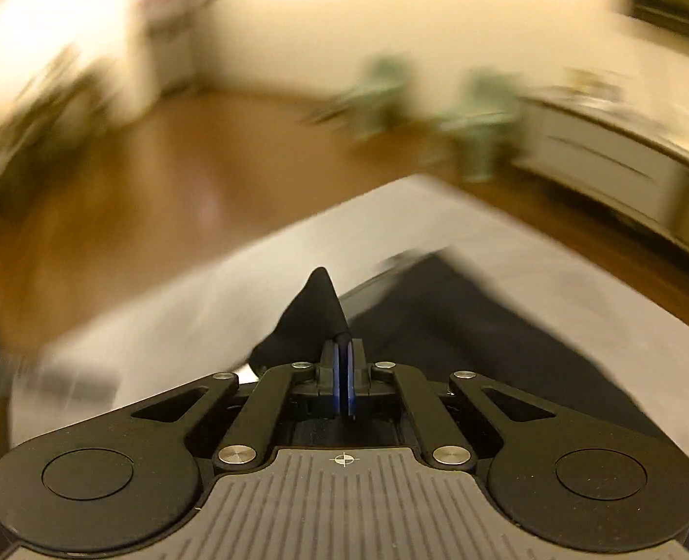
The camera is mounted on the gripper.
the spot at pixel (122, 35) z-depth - 2.64 metres
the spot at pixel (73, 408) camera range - 0.28 metres
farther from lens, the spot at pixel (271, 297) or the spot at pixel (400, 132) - the spot at pixel (400, 132)
